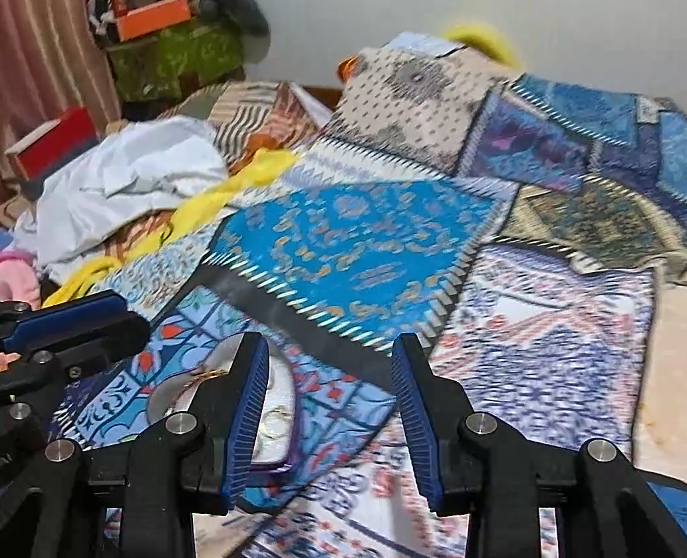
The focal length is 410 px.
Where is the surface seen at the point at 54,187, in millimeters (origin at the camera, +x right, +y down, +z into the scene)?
(-631, -189, 722)

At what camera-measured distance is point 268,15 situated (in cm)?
147.1

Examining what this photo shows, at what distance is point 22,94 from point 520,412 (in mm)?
1924

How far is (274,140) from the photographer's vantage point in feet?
3.129

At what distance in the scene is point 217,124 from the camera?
98.7cm

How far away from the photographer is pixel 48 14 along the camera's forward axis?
1.111 m

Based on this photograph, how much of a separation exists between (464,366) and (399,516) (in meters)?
0.125

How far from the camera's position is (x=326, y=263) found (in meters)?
0.360

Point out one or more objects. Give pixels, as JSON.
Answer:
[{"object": "tray", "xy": [272, 404]}]

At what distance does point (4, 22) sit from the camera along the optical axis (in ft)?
3.230

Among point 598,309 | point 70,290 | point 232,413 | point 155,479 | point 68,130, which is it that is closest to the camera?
point 155,479

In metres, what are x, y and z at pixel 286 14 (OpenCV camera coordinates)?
(-0.228, -1.091, 1.436)

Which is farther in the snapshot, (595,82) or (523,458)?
(595,82)

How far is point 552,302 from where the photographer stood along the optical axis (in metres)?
0.299

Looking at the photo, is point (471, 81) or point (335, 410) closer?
point (335, 410)

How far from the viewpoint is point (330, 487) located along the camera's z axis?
0.197 meters

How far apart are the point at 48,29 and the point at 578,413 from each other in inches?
78.42

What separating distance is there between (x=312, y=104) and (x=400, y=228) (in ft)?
2.359
